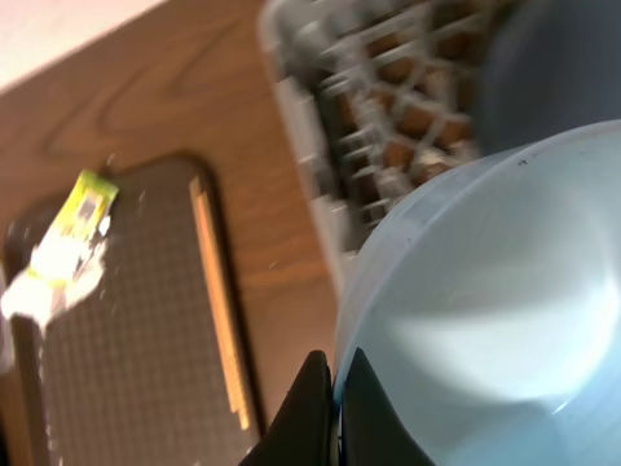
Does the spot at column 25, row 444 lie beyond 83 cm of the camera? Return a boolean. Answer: false
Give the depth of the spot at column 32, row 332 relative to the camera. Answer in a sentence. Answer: The spot at column 32, row 332 appears at a camera distance of 51.9 cm.
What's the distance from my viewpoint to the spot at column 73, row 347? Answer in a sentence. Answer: The scene depth at the spot at column 73, row 347 is 49.9 cm.
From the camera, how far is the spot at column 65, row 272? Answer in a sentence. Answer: Relative to the camera, the spot at column 65, row 272 sits at a depth of 47.8 cm.
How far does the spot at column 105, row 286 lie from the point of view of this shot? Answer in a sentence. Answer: The spot at column 105, row 286 appears at a camera distance of 48.6 cm.
